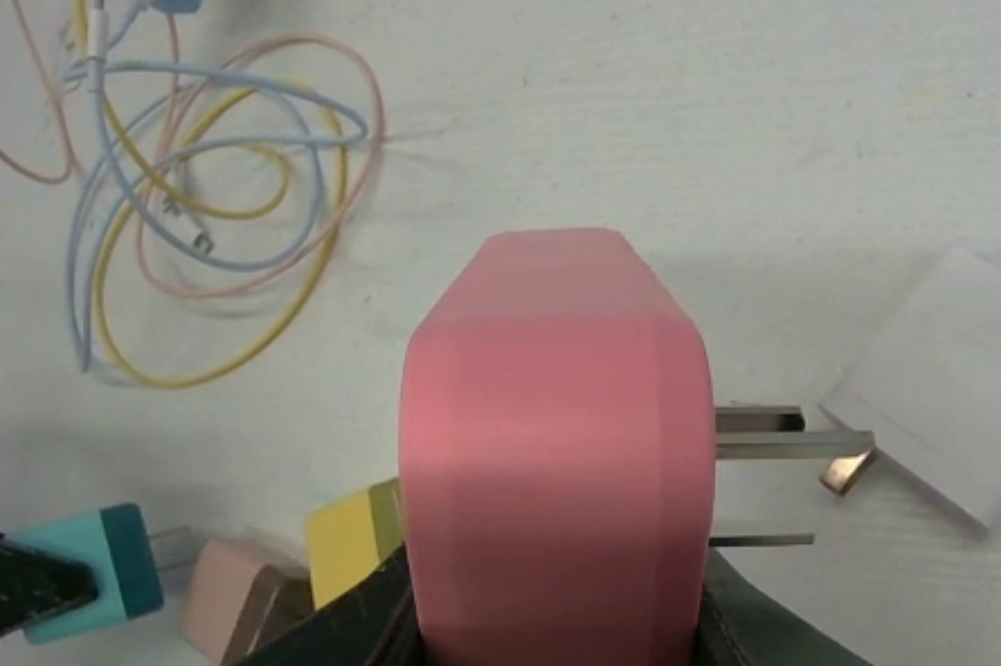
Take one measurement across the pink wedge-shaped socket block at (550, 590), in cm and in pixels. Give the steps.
True size ≈ 2.9 cm
Endpoints: (415, 590), (698, 590)
Size in the image = 698 - 415 = 283 px
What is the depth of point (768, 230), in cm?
28.4
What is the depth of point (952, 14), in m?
0.272
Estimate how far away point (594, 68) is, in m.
0.326
